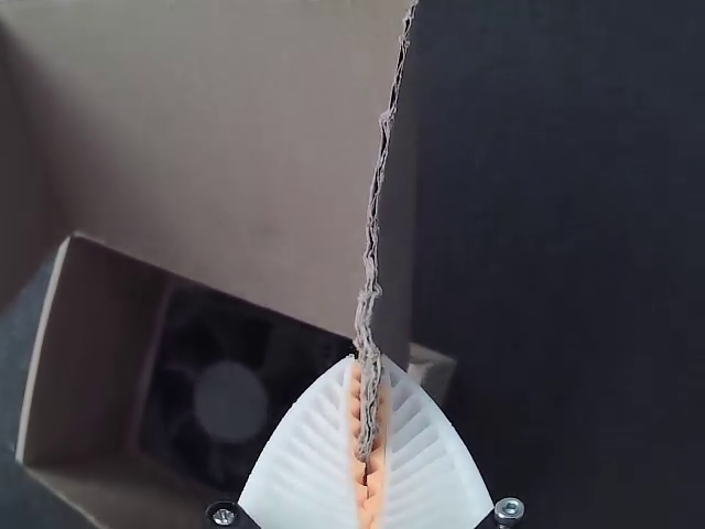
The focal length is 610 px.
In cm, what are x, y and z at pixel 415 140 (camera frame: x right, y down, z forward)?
(2.8, -7.1, 30.6)

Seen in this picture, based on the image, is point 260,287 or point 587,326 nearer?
point 260,287

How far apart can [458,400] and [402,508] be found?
18.3 centimetres

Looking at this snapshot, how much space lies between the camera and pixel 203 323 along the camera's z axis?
1.020 ft

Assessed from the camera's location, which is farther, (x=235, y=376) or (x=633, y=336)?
(x=235, y=376)

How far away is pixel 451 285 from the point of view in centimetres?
29.1

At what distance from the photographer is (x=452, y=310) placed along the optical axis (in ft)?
0.947

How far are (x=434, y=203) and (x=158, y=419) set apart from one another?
0.190 m

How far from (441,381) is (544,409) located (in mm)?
52

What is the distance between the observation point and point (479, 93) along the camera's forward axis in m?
0.300

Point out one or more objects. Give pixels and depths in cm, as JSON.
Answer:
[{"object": "cardboard box", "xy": [66, 365], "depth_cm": 26.5}, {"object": "fan", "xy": [226, 398], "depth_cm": 30.3}]

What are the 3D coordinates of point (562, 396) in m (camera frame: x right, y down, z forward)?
(0.095, 0.056, 0.268)

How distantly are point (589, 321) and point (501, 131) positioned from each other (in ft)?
0.344

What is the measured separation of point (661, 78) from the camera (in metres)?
0.273

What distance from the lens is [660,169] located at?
26.9 cm

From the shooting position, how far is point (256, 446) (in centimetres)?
29.6

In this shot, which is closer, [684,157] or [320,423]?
[320,423]

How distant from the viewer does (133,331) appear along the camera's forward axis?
31.2cm
